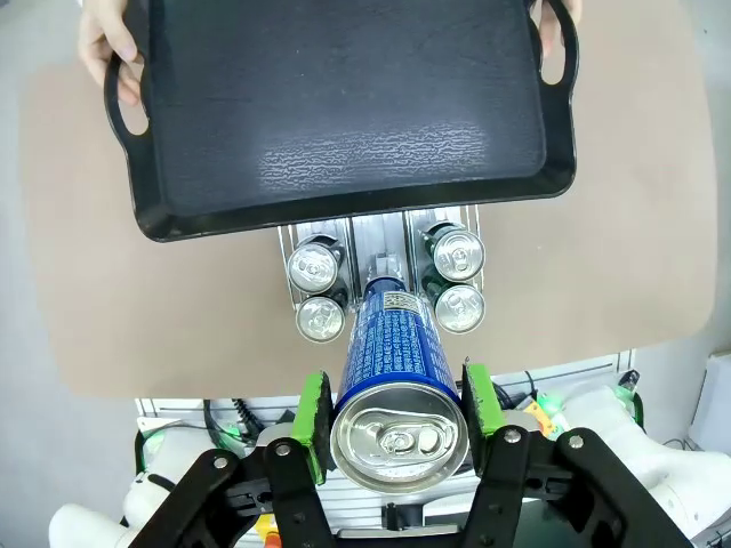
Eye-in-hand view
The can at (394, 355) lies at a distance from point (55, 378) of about 2075 millimetres.
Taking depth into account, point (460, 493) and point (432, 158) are 717 millimetres apart.
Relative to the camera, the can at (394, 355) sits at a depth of 163 millimetres.
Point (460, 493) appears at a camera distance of 770 millimetres.
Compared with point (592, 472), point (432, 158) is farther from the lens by 248 millimetres.
